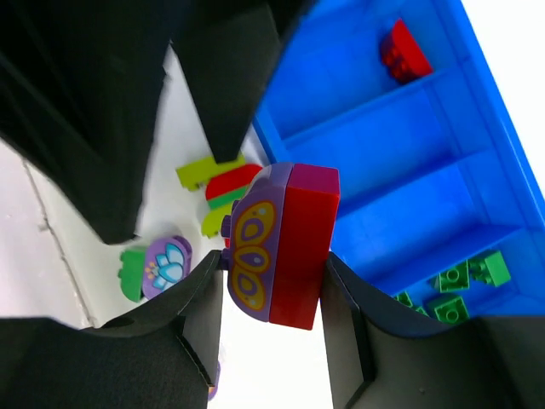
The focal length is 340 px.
The distance between the lens and pixel (x=22, y=296) is 32.0 cm.
Taking depth into account, pixel (x=269, y=296) and pixel (x=215, y=83) are 10.2 cm apart.
Looking through the camera, pixel (x=178, y=25) is about 7.2 cm away.
A string stretched from pixel (x=128, y=327) to pixel (x=63, y=59) would measure 6.0 cm.
